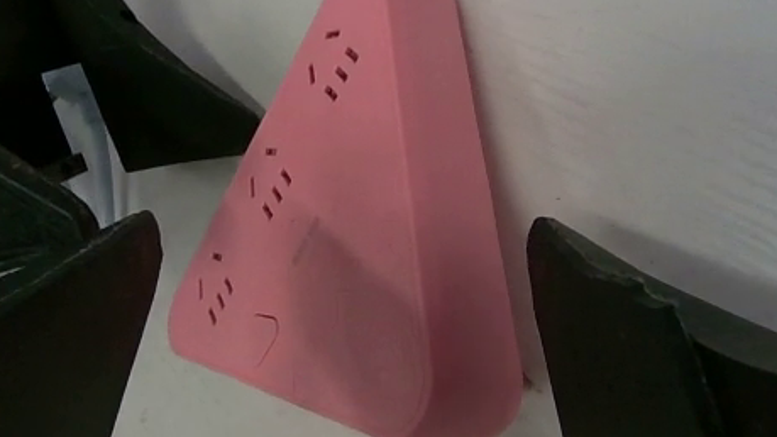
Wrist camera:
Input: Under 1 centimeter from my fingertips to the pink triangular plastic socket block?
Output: No.
